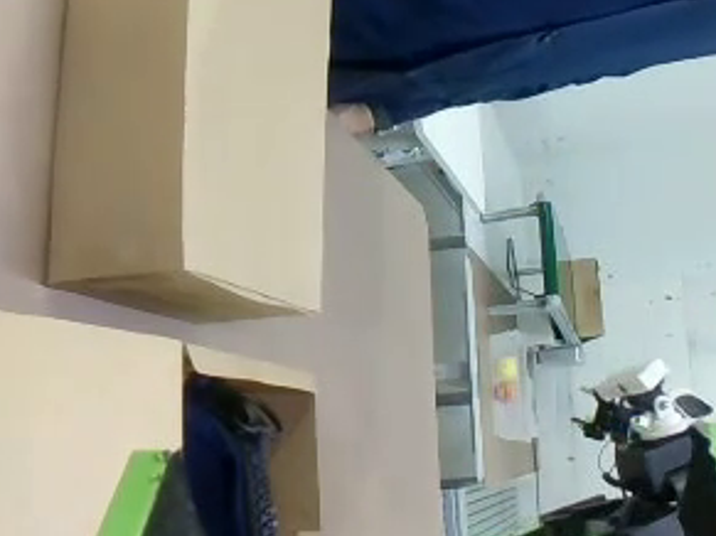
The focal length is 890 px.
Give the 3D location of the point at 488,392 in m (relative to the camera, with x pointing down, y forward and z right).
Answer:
(0.311, 2.189, 0.322)

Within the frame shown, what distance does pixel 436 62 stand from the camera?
86.5cm

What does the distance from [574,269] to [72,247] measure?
2.39m

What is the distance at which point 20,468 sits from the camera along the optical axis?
327mm

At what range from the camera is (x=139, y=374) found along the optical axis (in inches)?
15.40

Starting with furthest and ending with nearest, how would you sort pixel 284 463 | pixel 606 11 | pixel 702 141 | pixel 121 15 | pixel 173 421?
pixel 702 141, pixel 606 11, pixel 284 463, pixel 121 15, pixel 173 421

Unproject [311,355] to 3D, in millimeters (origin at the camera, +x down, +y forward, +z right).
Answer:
(80, 809, -43)

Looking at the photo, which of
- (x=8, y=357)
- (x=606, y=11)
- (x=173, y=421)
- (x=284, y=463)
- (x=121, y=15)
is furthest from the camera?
(x=606, y=11)

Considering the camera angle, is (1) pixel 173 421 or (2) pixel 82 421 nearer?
(2) pixel 82 421

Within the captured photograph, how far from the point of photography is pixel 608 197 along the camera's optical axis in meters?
3.68

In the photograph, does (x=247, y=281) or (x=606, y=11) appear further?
(x=606, y=11)

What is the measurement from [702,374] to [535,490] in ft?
2.94

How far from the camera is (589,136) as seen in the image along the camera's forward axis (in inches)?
147.19

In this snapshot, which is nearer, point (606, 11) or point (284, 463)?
point (284, 463)

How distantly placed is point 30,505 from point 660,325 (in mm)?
3439

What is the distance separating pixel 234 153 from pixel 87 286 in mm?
109

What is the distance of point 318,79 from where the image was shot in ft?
1.99

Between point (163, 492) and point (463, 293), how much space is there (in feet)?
6.62

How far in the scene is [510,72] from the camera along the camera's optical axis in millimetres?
897

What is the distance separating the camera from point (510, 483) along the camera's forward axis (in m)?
2.53

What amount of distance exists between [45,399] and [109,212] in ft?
0.42

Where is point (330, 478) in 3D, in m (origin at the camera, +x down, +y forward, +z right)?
(0.199, 0.828, -0.027)

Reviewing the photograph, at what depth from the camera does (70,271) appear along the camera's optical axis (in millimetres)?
451
